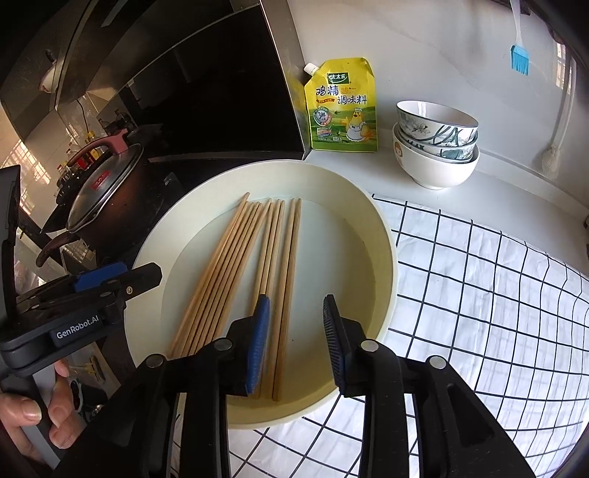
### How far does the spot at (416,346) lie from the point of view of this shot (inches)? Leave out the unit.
7.4

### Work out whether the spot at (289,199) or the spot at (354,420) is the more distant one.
spot at (289,199)

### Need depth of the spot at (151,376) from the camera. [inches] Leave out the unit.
2.2

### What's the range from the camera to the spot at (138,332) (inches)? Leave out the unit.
7.6

